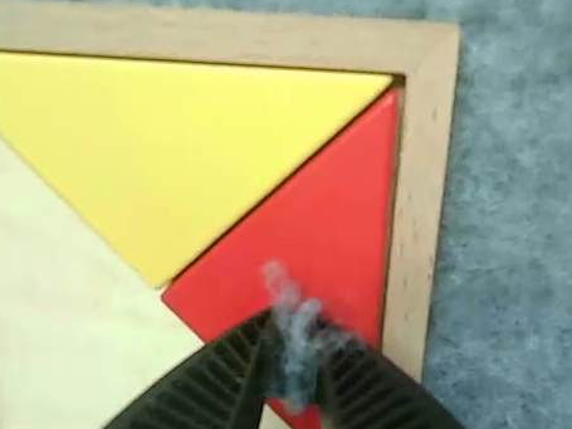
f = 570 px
i need the depth for point (323, 112)
In m, please. Tell me briefly. -> The depth is 0.112 m.
In terms of depth, which comes first from the camera: point (66, 347) or point (485, 45)? Tell me briefly. -> It looks like point (485, 45) is nearer.
Please report the distance between the lens and point (311, 296). In m, please. Tell me briefly. -> Point (311, 296) sits about 0.125 m away.
